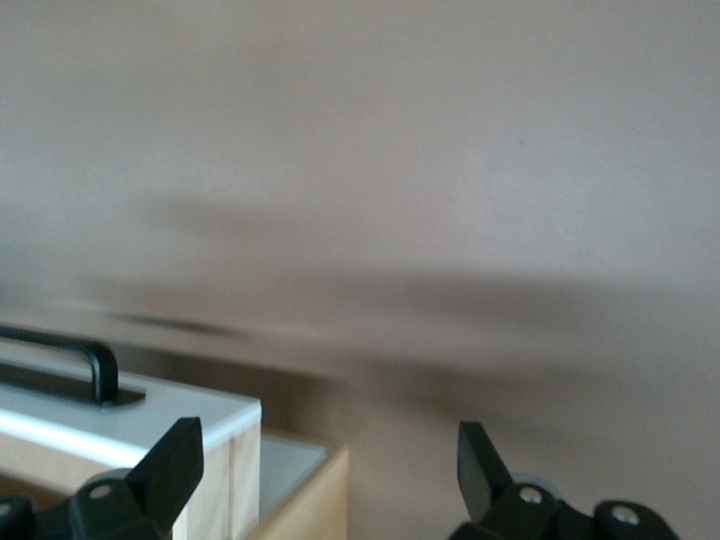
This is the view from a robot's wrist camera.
Could you estimate how far the panel at pixel <135, 411> is from the camera in inches? Return JSON.
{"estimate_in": 9.9}
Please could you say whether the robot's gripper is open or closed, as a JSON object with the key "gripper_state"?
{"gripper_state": "open"}
What's the distance from my viewpoint to the point at <649, 219> in inches? Return JSON.
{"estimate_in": 11.1}
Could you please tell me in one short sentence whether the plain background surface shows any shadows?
Yes, soft, blurry dark shadows fall across its lower half.
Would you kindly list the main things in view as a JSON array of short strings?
["black handle", "wooden box-like object with a pale top", "wooden piece with a light grey surface", "two black gripper fingers", "plain greyish-beige background surface"]
